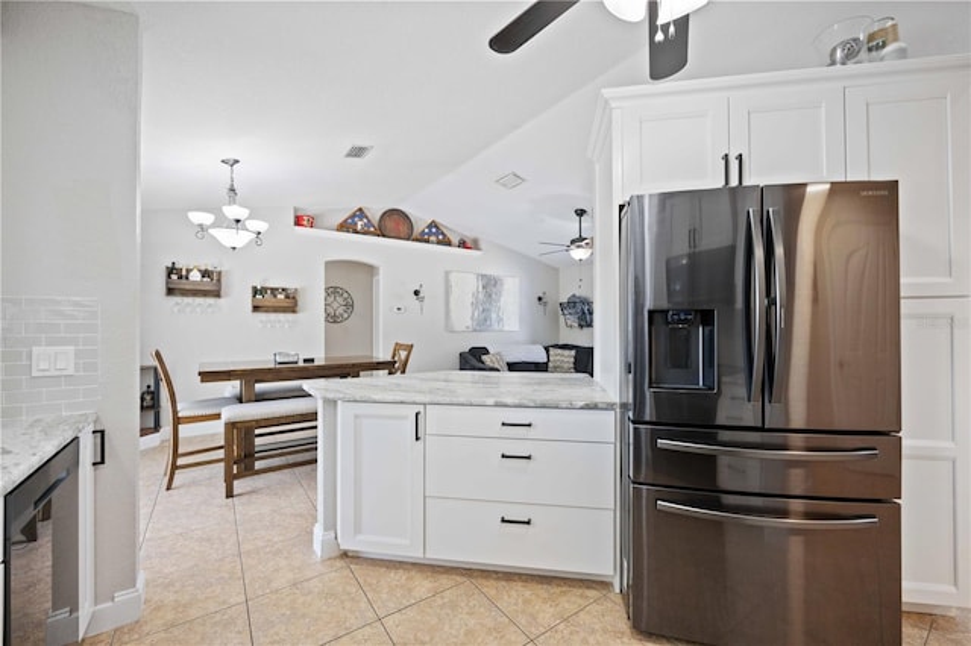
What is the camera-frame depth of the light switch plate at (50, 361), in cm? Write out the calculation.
Edge pixels: (31, 361), (75, 361)
True span across the line of sight ~ 15.6 cm
Apparent span = 75 - 31 = 44 px
Focal length ~ 450 px
Distance from the camera = focal length * true span / apparent span = 450 * 15.6 / 44 = 159.5 cm
